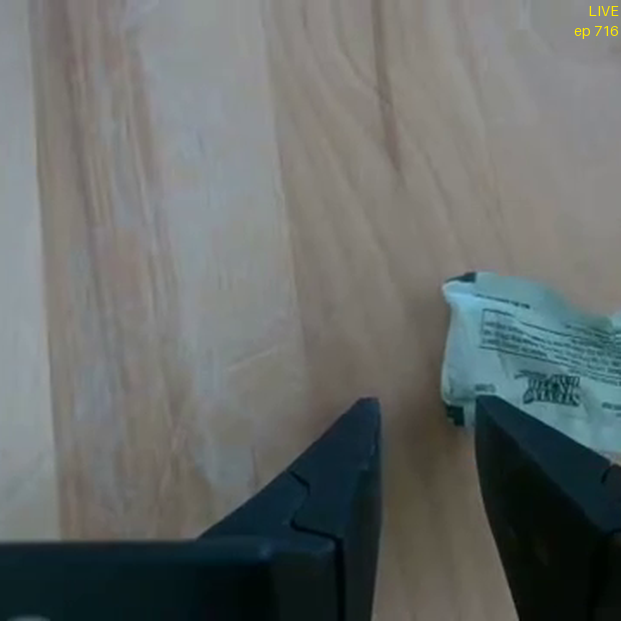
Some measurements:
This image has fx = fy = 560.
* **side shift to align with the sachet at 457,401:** right by 6 mm
